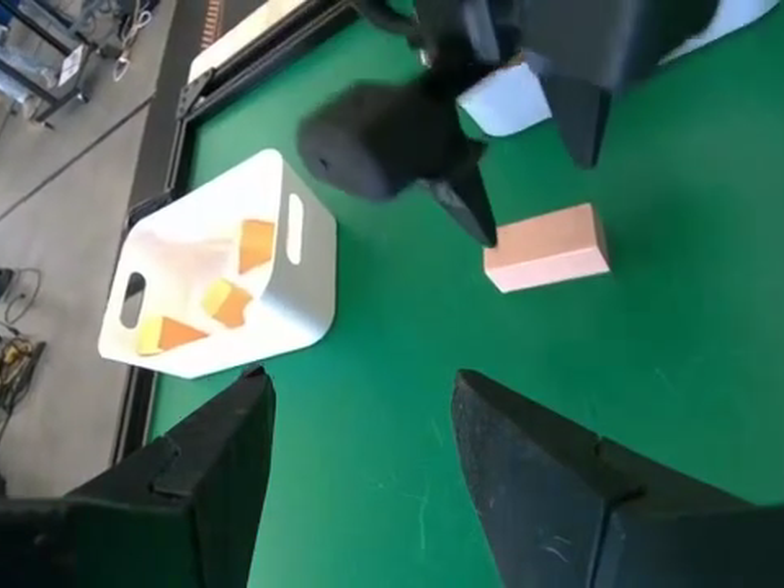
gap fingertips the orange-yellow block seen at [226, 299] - 37 centimetres
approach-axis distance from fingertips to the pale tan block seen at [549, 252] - 18 centimetres
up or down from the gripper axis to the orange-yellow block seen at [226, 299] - down
